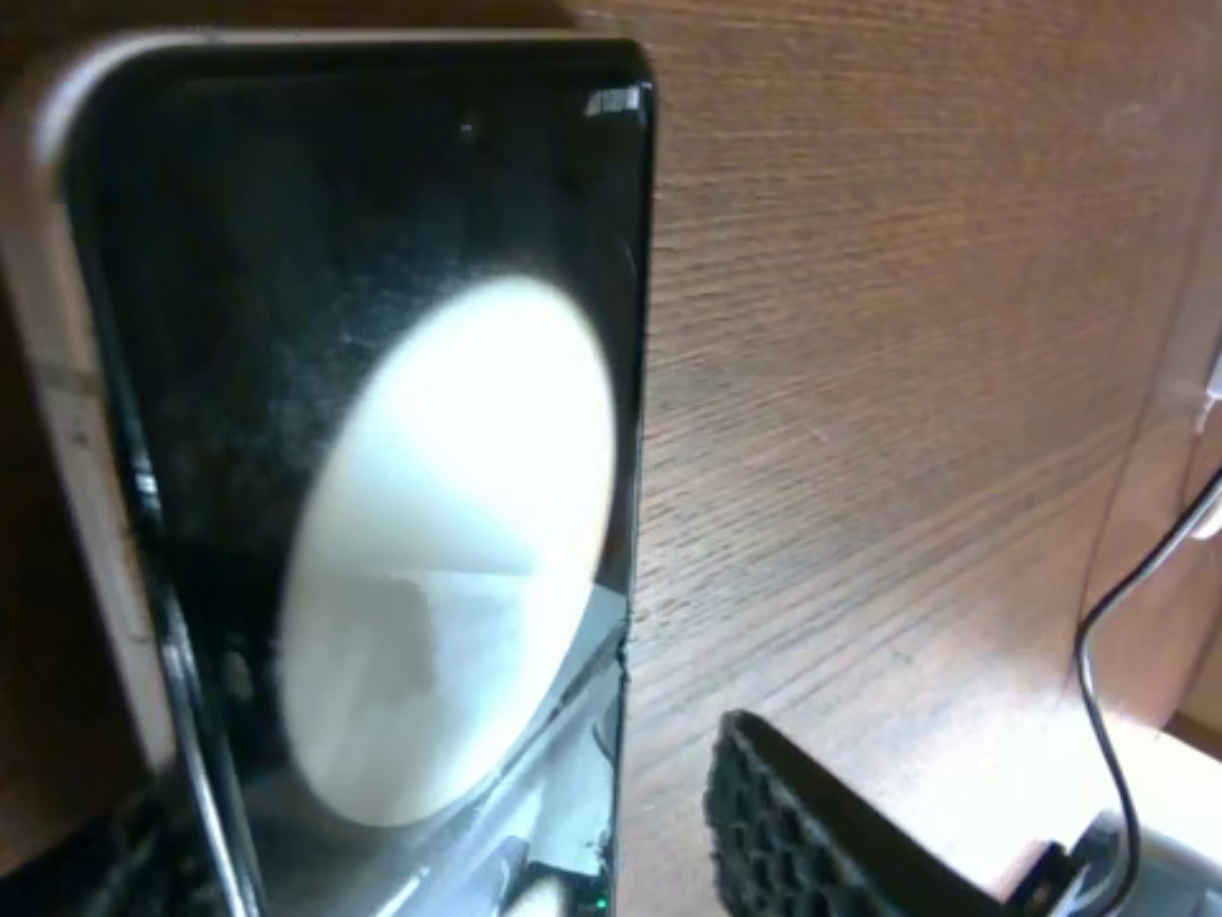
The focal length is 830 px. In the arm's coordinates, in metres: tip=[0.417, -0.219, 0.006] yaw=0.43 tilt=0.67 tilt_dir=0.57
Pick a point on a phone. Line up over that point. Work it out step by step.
Phone: at (322, 217)
Where the gripper would land: (415, 673)
Offset right in the image ≈ -0.020 m
Offset up in the image ≈ 0.061 m
Image right, in the arm's axes = (cos(yaw), sin(yaw)) = (cos(0.43), sin(0.43)) = (0.909, 0.417)
Image up, in the arm's axes = (-sin(yaw), cos(yaw)) = (-0.417, 0.909)
Move = offset right × image right + offset up × image up = -0.020 × (0.909, 0.417) + 0.061 × (-0.417, 0.909) = (-0.044, 0.047) m
Target = tip + move = (0.417, -0.219) + (-0.044, 0.047) = (0.373, -0.172) m
Length of the move = √((-0.044)² + 0.047²) = 0.064 m
Lined up to begin with (within 0.02 m)? 0.064 ≥ 0.02, so no
